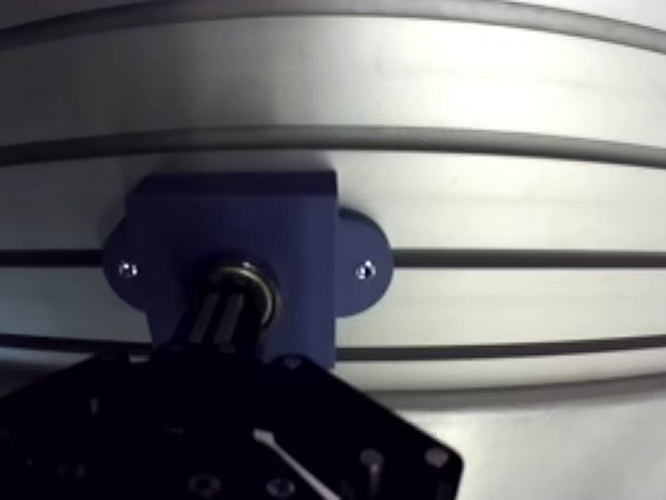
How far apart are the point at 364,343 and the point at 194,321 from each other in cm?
9.5

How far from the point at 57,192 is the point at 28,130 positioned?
0.029m

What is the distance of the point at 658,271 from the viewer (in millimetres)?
213

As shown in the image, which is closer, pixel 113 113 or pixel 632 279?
pixel 113 113

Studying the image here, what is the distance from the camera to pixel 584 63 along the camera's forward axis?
0.554 ft

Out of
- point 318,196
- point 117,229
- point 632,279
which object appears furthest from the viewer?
point 632,279

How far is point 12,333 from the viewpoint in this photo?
0.738 feet

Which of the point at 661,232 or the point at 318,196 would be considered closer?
the point at 318,196

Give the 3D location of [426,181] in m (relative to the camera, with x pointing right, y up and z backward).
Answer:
(0.036, 0.026, -0.192)

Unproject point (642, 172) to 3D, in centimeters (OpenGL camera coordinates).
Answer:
(13.4, 3.4, -18.9)

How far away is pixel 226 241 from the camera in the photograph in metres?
0.176

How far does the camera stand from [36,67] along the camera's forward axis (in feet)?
0.544

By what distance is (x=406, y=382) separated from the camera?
239 millimetres

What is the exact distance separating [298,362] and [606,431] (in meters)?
0.216

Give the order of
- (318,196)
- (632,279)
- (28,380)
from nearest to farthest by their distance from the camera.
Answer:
(318,196) → (632,279) → (28,380)

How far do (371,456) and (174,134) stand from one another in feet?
0.467

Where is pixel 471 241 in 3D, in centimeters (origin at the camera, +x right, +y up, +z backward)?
(5.7, 0.4, -20.4)

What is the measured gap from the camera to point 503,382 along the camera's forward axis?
24.1cm

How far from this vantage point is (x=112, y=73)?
16.9cm

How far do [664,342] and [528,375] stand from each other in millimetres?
86

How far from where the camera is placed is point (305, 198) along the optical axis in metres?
0.170

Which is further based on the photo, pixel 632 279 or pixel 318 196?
pixel 632 279

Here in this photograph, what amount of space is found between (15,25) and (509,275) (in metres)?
0.231
